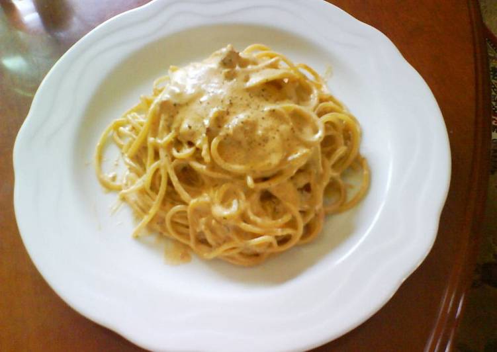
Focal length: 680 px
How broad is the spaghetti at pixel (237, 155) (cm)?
Approx. 16.5 centimetres
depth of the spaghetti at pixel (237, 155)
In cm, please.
Approx. 41.3 centimetres
